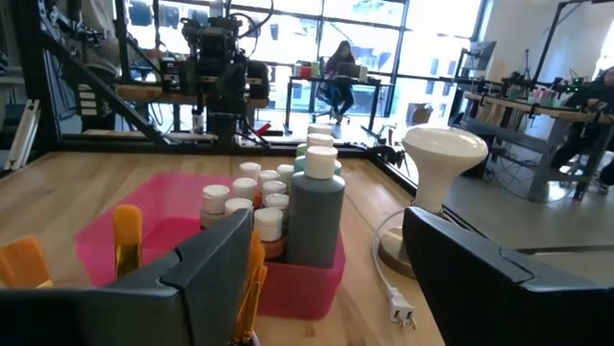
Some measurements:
Measured from the fingertips, the pink tray at [299, 288] is 197 mm away.
Measured at the fingertips, my distance to the white cap at [320, 157] is 156 mm.
From the fingertips, the distance to the dark bottle comes to 154 mm.
